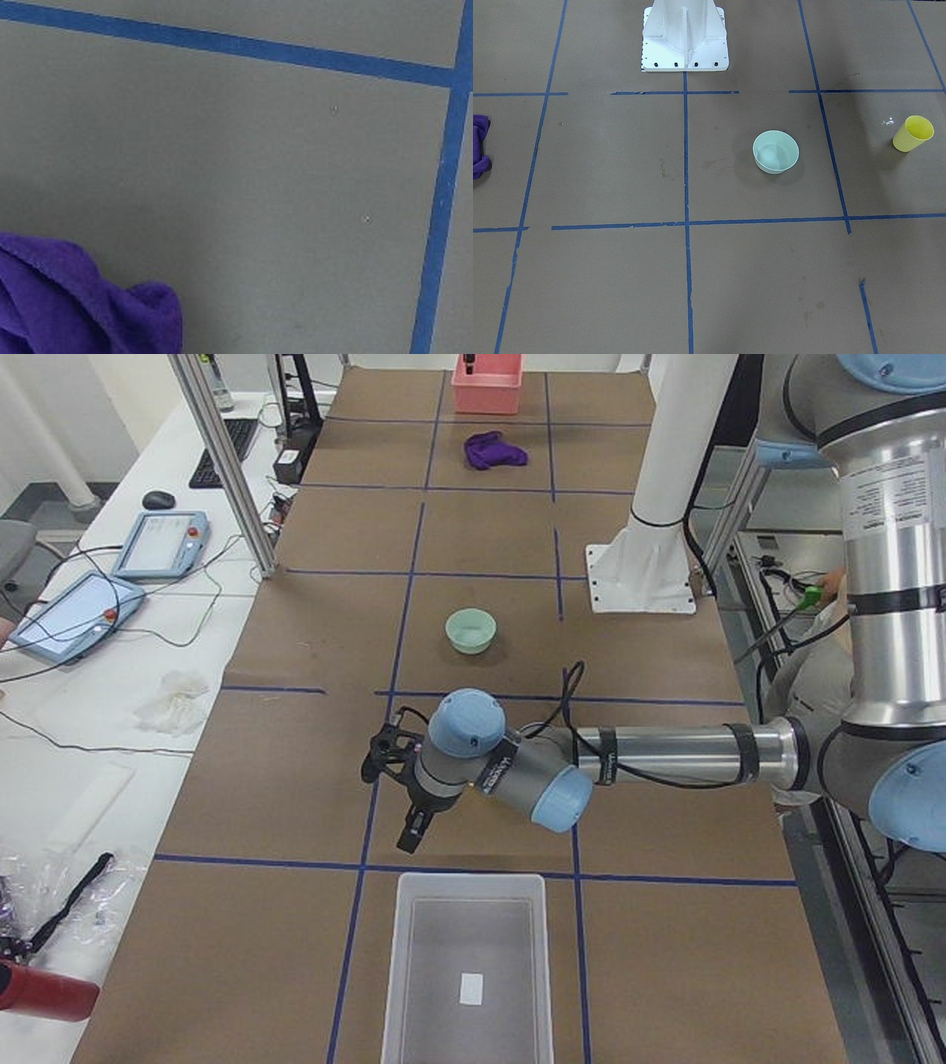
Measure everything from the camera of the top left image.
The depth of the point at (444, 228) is 0.357 metres.
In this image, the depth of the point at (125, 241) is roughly 0.364 metres.
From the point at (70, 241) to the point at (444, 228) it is 0.195 metres.
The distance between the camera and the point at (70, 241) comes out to 0.365 metres.
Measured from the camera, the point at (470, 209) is 0.356 metres away.
